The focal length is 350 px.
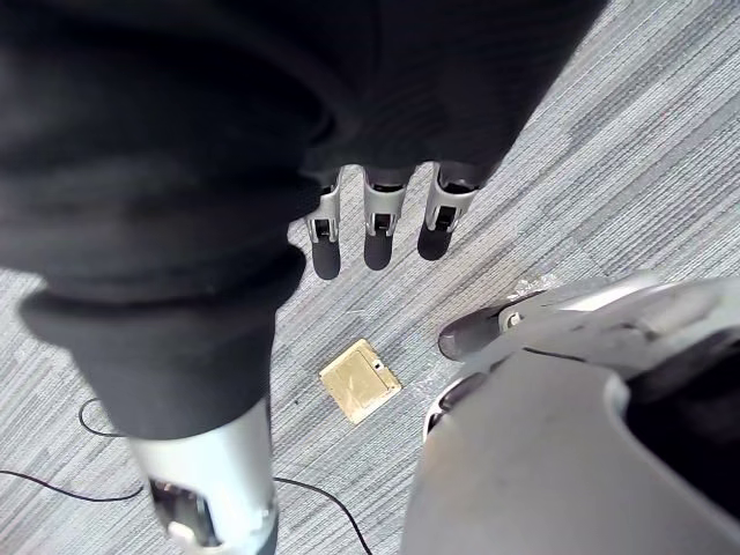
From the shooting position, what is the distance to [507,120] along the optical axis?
75mm

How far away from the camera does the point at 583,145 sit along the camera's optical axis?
51.9 centimetres

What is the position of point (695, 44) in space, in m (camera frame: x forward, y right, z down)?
(0.488, 0.486, -0.362)

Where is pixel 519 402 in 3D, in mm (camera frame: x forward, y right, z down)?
(87, 40, 27)

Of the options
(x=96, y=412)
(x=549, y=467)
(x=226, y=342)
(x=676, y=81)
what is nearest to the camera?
(x=226, y=342)

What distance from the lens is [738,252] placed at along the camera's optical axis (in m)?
0.481

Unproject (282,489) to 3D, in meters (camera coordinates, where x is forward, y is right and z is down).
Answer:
(0.629, -0.141, 0.355)

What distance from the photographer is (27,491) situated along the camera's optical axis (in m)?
0.765

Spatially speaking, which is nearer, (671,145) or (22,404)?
(671,145)

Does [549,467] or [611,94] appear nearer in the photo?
[549,467]

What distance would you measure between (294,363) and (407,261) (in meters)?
0.266

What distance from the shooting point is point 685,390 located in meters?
0.077

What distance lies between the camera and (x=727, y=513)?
5.0cm

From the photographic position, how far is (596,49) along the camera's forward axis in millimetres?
516

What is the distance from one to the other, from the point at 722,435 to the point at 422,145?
3.25 inches

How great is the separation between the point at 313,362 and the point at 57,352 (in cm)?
57.1

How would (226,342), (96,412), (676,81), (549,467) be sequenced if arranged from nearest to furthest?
(226,342), (549,467), (676,81), (96,412)

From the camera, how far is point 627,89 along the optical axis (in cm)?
50.9

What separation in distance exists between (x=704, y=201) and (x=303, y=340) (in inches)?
25.16

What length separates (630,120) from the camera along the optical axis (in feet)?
1.666

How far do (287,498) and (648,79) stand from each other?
88.8 cm

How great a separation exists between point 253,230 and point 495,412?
0.235 ft

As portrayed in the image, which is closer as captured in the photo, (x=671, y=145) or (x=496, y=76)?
(x=496, y=76)
